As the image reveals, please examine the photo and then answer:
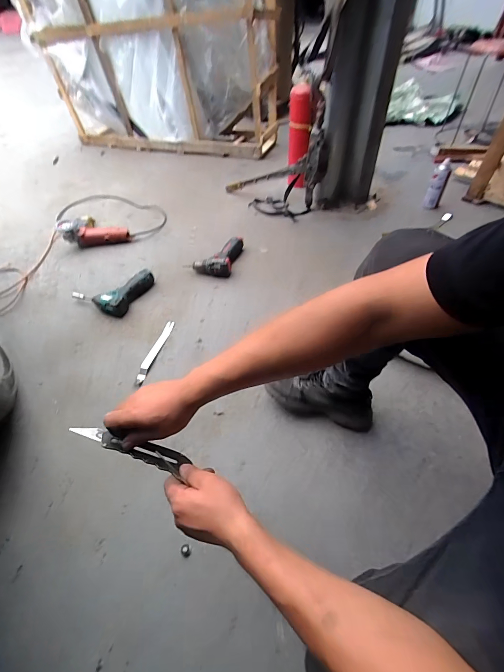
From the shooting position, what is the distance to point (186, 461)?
430mm

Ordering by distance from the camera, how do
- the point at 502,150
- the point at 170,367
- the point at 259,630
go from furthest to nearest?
the point at 502,150 > the point at 170,367 > the point at 259,630

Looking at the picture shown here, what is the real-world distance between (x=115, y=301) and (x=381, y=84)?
3.954 feet

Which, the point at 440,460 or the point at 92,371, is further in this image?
the point at 92,371

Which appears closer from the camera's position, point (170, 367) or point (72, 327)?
point (170, 367)

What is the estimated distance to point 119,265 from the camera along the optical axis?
118.3 cm

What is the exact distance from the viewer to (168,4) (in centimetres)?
156.3

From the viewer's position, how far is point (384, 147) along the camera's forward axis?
5.990 feet

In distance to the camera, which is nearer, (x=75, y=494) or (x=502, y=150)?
(x=75, y=494)

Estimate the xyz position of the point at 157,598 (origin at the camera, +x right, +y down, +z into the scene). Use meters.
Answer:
(-0.173, 0.478, 0.575)

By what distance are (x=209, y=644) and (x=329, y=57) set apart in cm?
153.9

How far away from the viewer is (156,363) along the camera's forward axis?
909mm

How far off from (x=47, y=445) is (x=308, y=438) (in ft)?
2.083

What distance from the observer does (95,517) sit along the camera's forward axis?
0.668 meters

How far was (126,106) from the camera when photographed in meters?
1.847

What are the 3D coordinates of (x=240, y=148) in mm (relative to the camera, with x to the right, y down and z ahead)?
(-66, -1089, 1840)

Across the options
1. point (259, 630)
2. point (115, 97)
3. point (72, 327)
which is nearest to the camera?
point (259, 630)

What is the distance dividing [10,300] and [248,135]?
1.664m

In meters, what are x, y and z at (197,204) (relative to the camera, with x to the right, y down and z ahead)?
(-0.256, -0.610, 1.466)

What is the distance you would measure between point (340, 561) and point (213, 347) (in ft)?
1.963

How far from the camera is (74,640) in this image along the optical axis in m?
0.542

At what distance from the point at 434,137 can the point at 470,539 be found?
2331 millimetres

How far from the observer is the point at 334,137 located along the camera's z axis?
1.213 m
